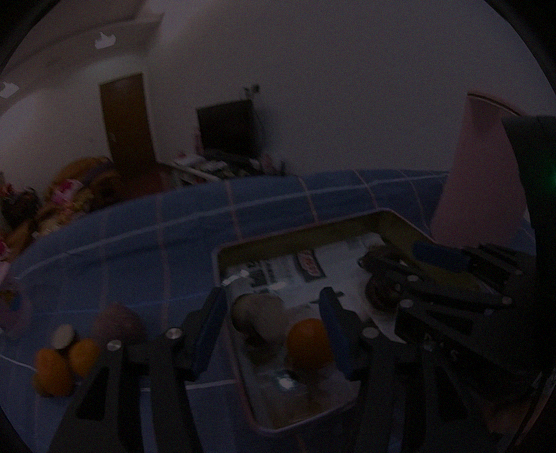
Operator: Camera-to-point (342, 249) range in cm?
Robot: About 23.4 cm from the camera.
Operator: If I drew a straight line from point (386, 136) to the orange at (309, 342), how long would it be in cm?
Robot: roughly 106.4 cm
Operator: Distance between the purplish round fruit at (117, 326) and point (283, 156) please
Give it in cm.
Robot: The distance is about 145.7 cm.
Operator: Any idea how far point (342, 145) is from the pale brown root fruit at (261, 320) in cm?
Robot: That's roughly 115.0 cm.
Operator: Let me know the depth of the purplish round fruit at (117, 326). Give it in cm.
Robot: Depth: 11.8 cm.
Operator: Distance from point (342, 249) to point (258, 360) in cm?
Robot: Roughly 15.1 cm.
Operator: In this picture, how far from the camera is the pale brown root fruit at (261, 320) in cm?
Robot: The depth is 14.2 cm.
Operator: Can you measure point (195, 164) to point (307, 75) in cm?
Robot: Straight line: 127.7 cm.
